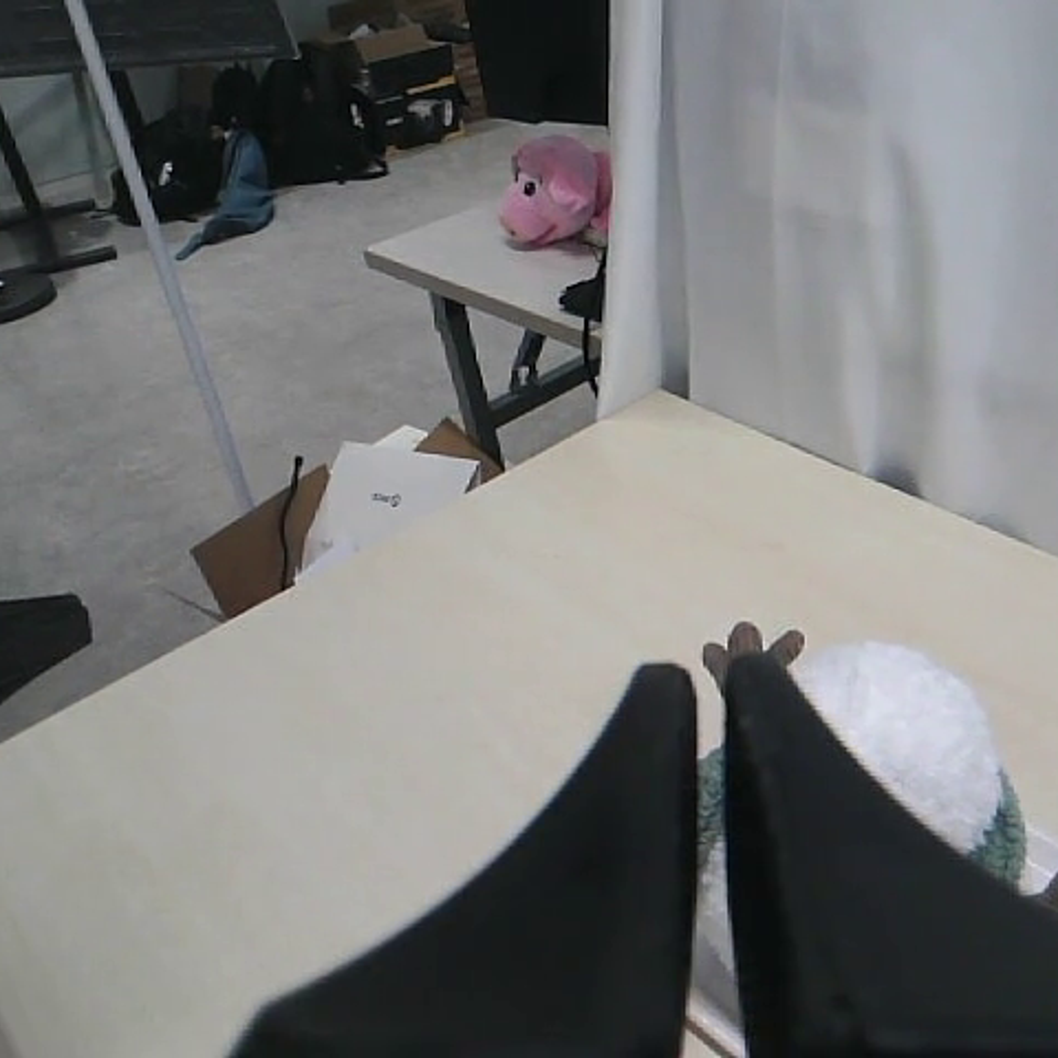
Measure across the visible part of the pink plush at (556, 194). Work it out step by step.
True size ≈ 11.8 cm
Opposite edges: (556, 135), (556, 241)
Size in pixels = 241 - 135 = 106 px
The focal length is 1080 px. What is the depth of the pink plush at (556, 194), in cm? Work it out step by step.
Distance from the camera = focal length * true size / size in pixels = 1080 * 11.8 / 106 = 120.2 cm
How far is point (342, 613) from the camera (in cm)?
77.2
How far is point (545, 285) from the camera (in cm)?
121.8
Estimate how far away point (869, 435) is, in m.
0.84
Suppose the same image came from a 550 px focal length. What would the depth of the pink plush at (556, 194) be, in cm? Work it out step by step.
Distance from the camera = focal length * true size / size in pixels = 550 * 11.8 / 106 = 61.2 cm
